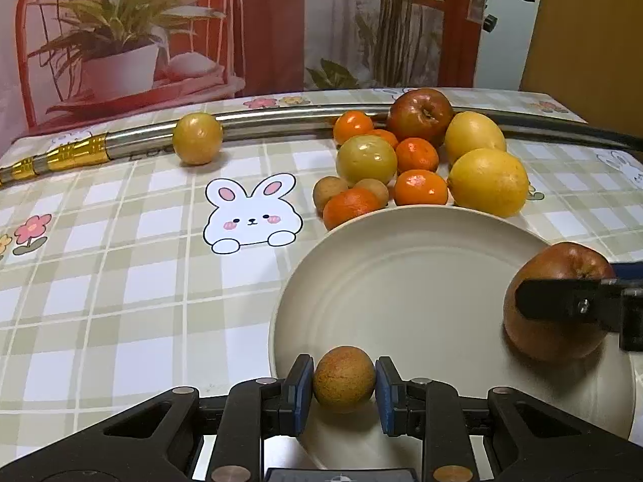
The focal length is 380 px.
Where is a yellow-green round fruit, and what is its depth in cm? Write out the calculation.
Location: (367, 156)
Opposite edges: (336, 160), (396, 160)
Span in pixels = 396 - 336 = 60 px
True span ~ 4.6 cm
Depth = focal length * true span / span in pixels = 380 * 4.6 / 60 = 29.1 cm
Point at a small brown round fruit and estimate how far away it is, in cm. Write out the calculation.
Location: (344, 378)
Opposite edges: (336, 412), (352, 346)
Span in pixels = sqrt((352 - 336)**2 + (412 - 346)**2) = 68 px
True span ~ 2.6 cm
Depth = focal length * true span / span in pixels = 380 * 2.6 / 68 = 14.5 cm
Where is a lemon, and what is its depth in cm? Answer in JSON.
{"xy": [487, 180], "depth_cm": 24.5}
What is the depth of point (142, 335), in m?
0.187
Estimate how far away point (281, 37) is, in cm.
56.9
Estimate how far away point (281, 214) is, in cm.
26.6
